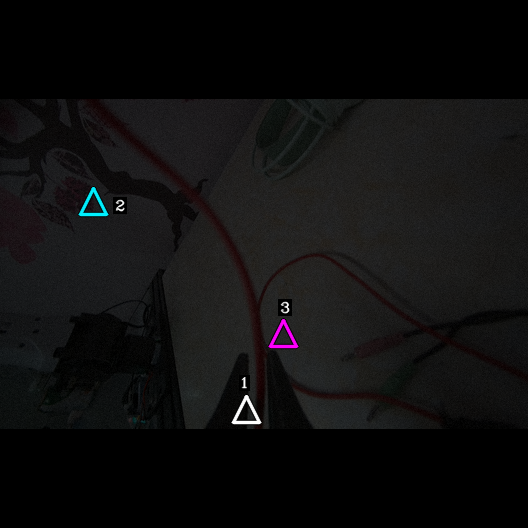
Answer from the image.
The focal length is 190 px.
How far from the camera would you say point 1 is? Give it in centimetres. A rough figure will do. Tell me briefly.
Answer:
Point 1 lies at roughly 7 cm from the camera.
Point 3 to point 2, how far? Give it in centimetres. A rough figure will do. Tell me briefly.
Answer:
Point 2 lies at a distance from point 3 of about 59 cm.
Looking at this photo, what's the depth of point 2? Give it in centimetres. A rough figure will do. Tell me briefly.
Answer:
Point 2 has a depth from the camera of 50 cm.
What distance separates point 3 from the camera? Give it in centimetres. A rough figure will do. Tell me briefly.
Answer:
The z-distance from the camera to point 3 is 20 cm.
